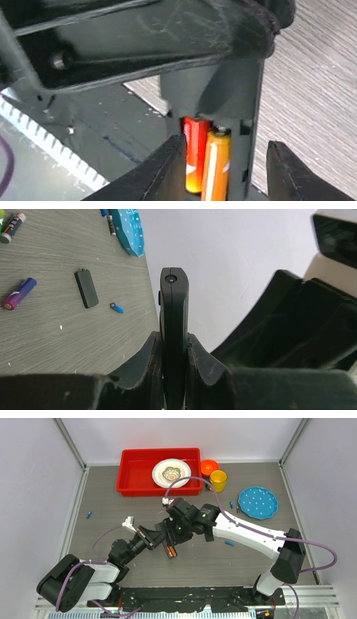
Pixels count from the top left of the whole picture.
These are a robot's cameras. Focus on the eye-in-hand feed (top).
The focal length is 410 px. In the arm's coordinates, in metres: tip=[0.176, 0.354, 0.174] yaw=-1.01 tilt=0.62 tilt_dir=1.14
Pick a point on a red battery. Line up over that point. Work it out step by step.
Red battery: at (196, 155)
Where the gripper would land: (235, 135)
Gap right in the image ≈ -0.017 m
Gap up in the image ≈ -0.012 m
Image right, in the arm's axes = (cos(yaw), sin(yaw)) = (cos(-1.01), sin(-1.01)) = (0.532, -0.847)
Image up, in the arm's axes = (-sin(yaw), cos(yaw)) = (0.847, 0.532)
Move = gap right × image right + gap up × image up = -0.017 × (0.532, -0.847) + (-0.012) × (0.847, 0.532) = (-0.019, 0.008) m
Target = tip + move = (0.176, 0.354) + (-0.019, 0.008) = (0.157, 0.362) m
Distance to move = √((-0.019)² + 0.008²) = 0.021 m
Lined up to begin with (within 0.02 m)? 0.021 ≥ 0.02, so no
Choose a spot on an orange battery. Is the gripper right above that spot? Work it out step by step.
Orange battery: at (216, 176)
Where the gripper would land: (235, 135)
Gap right in the image ≈ -0.007 m
Gap up in the image ≈ -0.019 m
Image right, in the arm's axes = (cos(yaw), sin(yaw)) = (cos(-1.01), sin(-1.01)) = (0.532, -0.847)
Image up, in the arm's axes = (-sin(yaw), cos(yaw)) = (0.847, 0.532)
Move = gap right × image right + gap up × image up = -0.007 × (0.532, -0.847) + (-0.019) × (0.847, 0.532) = (-0.020, -0.004) m
Target = tip + move = (0.176, 0.354) + (-0.020, -0.004) = (0.156, 0.350) m
Distance to move = √((-0.020)² + (-0.004)²) = 0.02040 m
Lined up (within 0.02 m)? 0.02040 ≥ 0.02, so no
